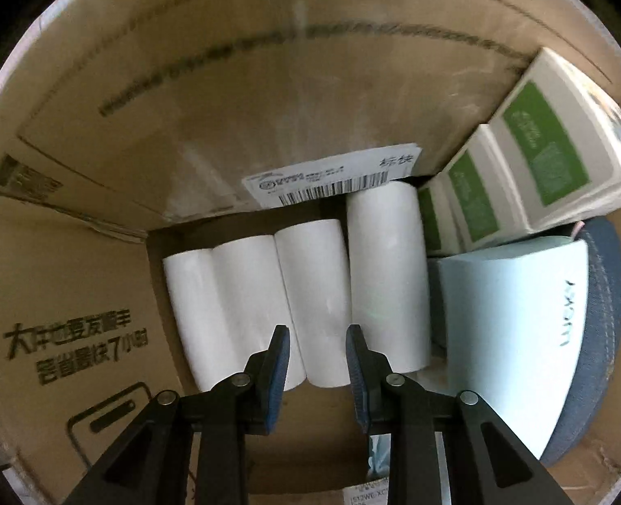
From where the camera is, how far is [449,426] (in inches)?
2.27

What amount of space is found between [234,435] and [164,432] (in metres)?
0.02

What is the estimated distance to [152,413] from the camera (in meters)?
0.05

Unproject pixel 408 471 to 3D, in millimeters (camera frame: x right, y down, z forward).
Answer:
(24, 53, 40)

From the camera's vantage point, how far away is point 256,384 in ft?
0.24

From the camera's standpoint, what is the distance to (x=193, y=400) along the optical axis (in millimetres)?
64

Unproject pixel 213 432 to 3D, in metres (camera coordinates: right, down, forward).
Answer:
(-0.025, 0.045, 0.048)

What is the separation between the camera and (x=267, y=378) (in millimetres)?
76

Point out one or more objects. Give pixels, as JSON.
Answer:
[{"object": "cardboard box", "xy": [184, 126]}, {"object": "pale blue box marked LUCKY", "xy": [514, 329]}]

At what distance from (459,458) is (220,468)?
0.07m

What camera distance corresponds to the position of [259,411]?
2.54 inches

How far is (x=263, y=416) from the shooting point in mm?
63

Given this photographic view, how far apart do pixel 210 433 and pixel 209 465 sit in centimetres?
1.0

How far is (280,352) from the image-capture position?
0.304ft
